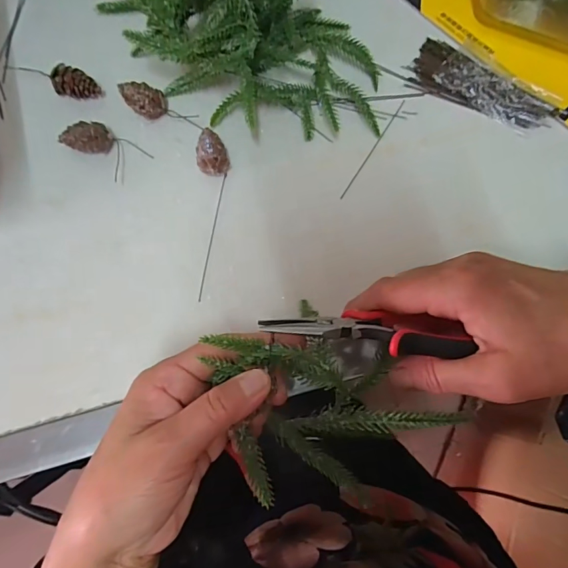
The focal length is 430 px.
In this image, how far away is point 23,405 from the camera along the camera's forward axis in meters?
0.288

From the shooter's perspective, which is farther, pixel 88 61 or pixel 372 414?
pixel 88 61

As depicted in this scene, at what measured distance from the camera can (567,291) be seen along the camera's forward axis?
20.1 centimetres

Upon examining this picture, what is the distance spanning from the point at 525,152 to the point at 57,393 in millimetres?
386

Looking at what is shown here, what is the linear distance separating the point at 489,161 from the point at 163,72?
0.880 feet

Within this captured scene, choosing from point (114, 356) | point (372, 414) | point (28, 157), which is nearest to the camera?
point (372, 414)

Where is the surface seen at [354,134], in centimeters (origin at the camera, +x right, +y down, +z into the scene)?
(5.6, -11.8, 33.9)

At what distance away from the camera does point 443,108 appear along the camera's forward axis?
34.5 centimetres

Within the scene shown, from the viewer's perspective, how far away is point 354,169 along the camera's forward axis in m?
0.333

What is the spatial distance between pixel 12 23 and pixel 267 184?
0.831 feet

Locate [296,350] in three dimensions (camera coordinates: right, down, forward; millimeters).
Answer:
(7, 35, 227)

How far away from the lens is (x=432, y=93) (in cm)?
34.8

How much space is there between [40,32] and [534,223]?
16.58 inches

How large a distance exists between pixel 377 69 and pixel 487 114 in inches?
3.73

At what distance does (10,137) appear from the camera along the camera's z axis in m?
0.336

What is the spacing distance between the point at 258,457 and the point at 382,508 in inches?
8.04

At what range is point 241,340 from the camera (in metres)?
0.230

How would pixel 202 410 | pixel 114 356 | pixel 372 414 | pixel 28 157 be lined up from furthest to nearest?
pixel 28 157
pixel 114 356
pixel 372 414
pixel 202 410

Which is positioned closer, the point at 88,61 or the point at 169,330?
the point at 169,330

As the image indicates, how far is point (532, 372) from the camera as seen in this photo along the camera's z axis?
0.623 feet

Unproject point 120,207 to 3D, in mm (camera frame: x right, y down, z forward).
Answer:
(-122, -57, 324)

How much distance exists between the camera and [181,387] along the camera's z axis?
0.741ft
